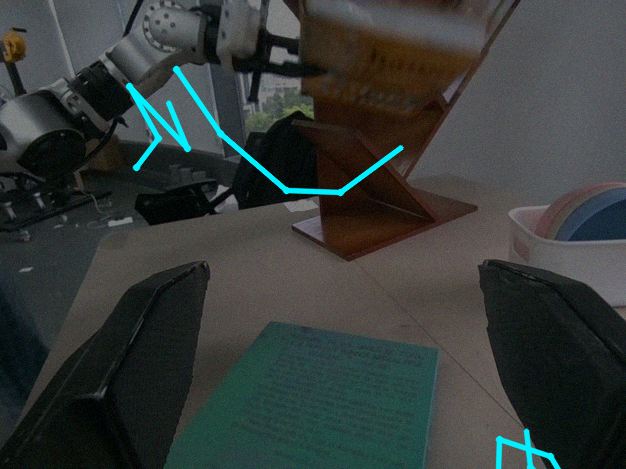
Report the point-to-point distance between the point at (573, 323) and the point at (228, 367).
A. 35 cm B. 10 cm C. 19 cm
A. 35 cm
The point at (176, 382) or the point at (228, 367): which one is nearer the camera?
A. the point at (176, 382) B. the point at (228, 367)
A. the point at (176, 382)
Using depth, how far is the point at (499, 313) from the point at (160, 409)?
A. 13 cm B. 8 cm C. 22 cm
B. 8 cm
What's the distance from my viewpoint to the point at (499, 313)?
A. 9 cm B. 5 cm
A. 9 cm
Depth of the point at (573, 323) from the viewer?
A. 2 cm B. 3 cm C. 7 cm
C. 7 cm
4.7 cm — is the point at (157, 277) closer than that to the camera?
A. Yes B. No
B. No
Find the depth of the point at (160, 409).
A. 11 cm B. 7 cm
B. 7 cm
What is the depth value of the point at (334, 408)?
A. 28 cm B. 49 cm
A. 28 cm
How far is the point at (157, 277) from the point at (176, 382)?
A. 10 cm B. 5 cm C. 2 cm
C. 2 cm
